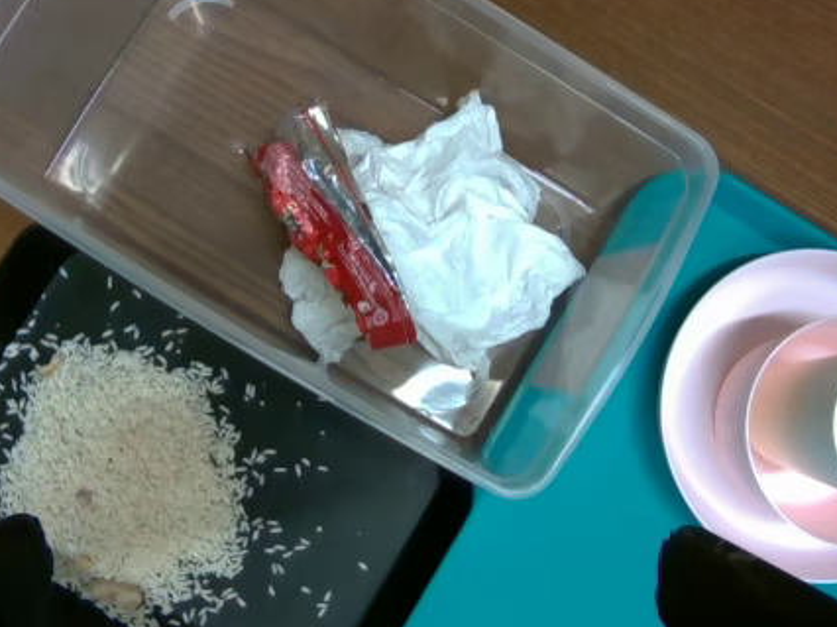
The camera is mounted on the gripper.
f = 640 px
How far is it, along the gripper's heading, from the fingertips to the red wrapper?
247 mm

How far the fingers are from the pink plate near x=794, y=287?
382 mm

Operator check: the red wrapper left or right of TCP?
left

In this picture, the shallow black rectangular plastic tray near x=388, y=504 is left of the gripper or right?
right

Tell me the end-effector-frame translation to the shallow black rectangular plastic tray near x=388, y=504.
right: 17 mm, down: 178 mm and forward: 210 mm

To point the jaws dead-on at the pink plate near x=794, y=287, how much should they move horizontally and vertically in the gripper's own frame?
right: 256 mm and down: 71 mm

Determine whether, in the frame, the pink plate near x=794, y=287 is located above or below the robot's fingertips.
above

